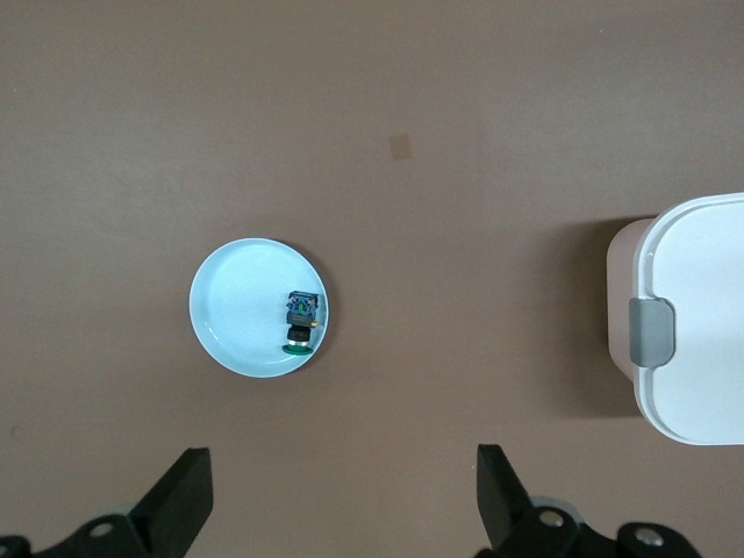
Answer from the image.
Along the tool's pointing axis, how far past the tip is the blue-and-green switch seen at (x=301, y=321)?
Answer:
40.4 centimetres
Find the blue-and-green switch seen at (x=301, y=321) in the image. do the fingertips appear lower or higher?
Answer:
lower
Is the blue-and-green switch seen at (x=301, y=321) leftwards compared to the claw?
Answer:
yes
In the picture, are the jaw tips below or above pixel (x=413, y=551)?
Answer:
above
